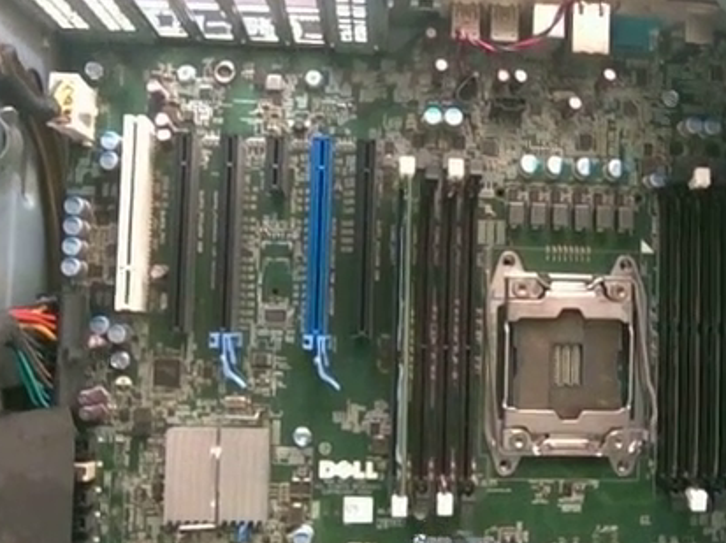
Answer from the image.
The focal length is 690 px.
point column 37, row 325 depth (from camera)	29.0 cm
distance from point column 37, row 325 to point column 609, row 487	26.1 cm
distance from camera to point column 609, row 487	31.3 cm
